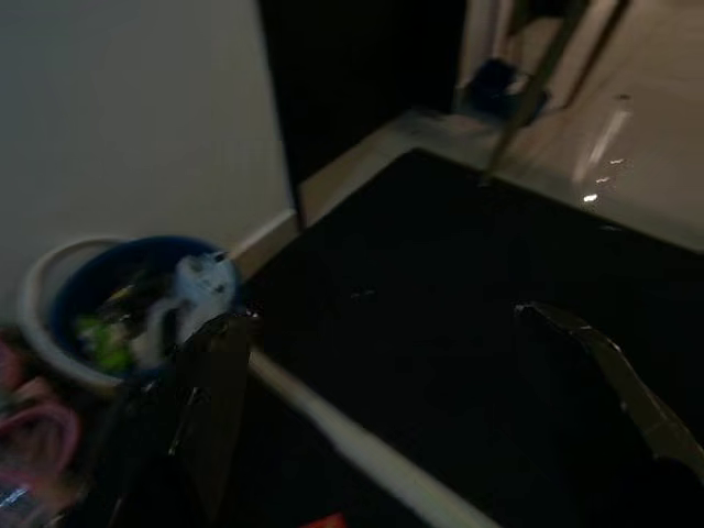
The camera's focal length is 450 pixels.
Question: Is the point at (438,481) more than 40 inches from where the picture was taken? (yes/no)
Answer: no

Question: Which is the more faraway one, the point at (227,317) or the point at (293,381)?
Answer: point at (293,381)

Question: Camera-wise, the point at (341,464) or the point at (220,355), which is closer?
Answer: point at (220,355)

Question: Give me the range from the camera to the point at (411,462). Measure in inches. Leave out the unit.
Answer: 32.3

